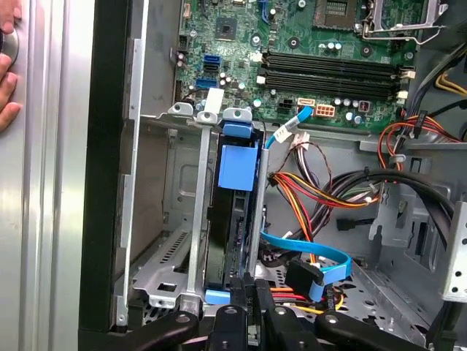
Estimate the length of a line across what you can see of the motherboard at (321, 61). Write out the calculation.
Actual span ≈ 24.1 cm
Edges: (177, 49), (413, 70)
Span in pixels = √((413 − 177)² + (70 − 49)²) = 237 px
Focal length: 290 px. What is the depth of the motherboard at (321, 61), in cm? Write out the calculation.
Depth = focal length × actual span ÷ span in pixels = 290 × 24.1 ÷ 237 = 29.5 cm
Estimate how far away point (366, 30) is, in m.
0.294
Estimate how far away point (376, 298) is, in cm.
24.9
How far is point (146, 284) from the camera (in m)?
0.195
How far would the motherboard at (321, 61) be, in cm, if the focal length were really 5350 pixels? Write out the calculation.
Depth = focal length × actual span ÷ span in pixels = 5350 × 24.1 ÷ 237 = 544.0 cm
